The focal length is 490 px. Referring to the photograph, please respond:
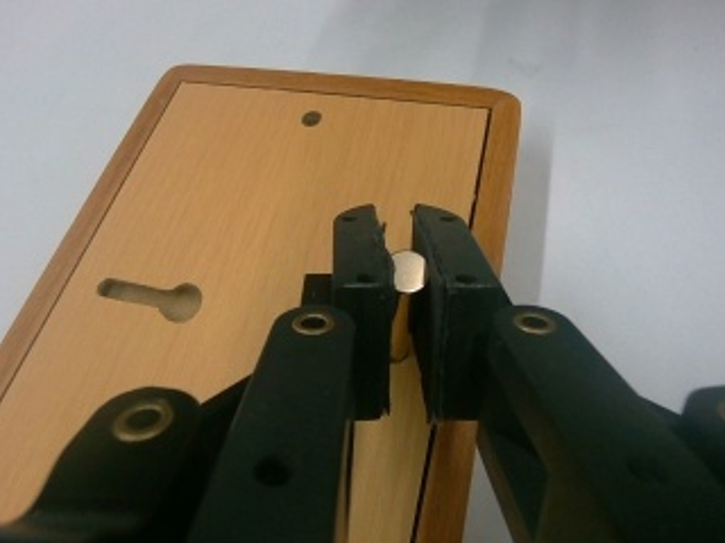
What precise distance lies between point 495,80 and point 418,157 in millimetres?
65

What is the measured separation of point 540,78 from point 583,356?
139 millimetres

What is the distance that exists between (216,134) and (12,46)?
0.862ft

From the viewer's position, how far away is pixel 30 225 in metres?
0.208

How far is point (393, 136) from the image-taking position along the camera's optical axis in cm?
13.9

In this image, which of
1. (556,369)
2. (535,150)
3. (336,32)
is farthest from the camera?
(336,32)

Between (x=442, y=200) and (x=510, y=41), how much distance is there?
96 millimetres

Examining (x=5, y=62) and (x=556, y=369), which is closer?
(x=556, y=369)

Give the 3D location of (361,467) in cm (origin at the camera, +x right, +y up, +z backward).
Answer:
(0.0, -3.8, -9.6)

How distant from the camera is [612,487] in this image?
1.80 inches

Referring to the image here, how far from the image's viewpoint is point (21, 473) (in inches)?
3.91

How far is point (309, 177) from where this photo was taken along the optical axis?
0.445 feet

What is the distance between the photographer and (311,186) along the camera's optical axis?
13.4cm

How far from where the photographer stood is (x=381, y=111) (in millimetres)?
142

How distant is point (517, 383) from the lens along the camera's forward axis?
6.3 centimetres

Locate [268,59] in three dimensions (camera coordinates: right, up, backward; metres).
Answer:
(-0.043, 0.096, -0.221)

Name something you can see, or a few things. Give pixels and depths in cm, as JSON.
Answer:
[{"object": "small pale metal peg", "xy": [406, 270], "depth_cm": 9.0}]

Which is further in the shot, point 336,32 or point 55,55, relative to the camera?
point 55,55
